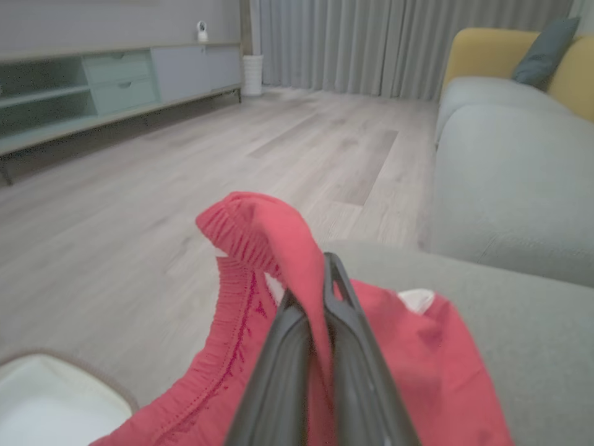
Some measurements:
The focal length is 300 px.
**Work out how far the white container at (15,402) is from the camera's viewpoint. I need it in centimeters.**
46.2

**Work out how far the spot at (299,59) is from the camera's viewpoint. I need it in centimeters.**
353.6

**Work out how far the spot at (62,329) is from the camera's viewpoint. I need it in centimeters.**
72.0

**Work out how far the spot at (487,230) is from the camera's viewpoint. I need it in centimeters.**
48.0

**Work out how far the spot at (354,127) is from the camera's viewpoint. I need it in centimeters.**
223.5

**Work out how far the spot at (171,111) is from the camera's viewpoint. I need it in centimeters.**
260.1

